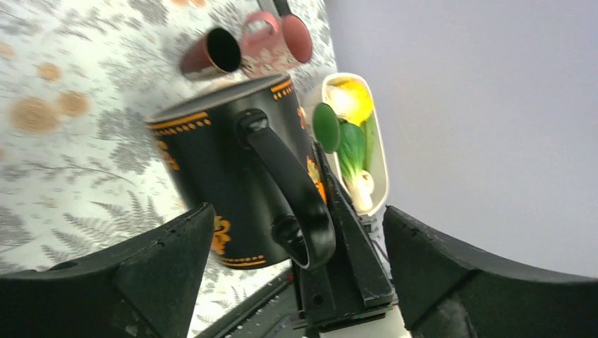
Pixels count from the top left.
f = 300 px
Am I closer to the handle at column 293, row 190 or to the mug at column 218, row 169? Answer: the handle
